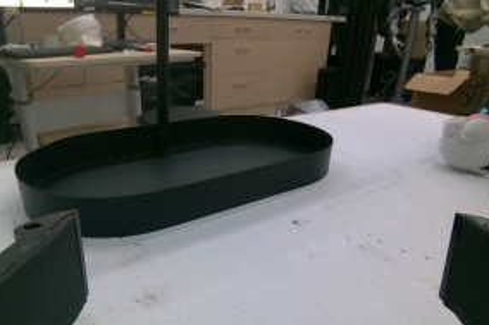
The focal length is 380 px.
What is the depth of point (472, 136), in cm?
36.1
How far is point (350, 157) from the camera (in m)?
0.417
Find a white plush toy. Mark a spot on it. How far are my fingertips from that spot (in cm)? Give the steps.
Where the fingertips would meet: pixel (257, 230), depth ~ 11.4 cm
White plush toy: pixel (470, 150), depth ~ 36.7 cm
Ahead = object depth - fingertip depth = 36.7 - 11.4 = 25.3 cm
Right of the fingertips ~ 23.3 cm
Down from the fingertips ~ -6.3 cm
Distance = sqrt(ahead**2 + right**2 + down**2) = sqrt(25.3**2 + 23.3**2 + (-6.3)**2) = 35.0 cm
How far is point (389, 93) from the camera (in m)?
3.428
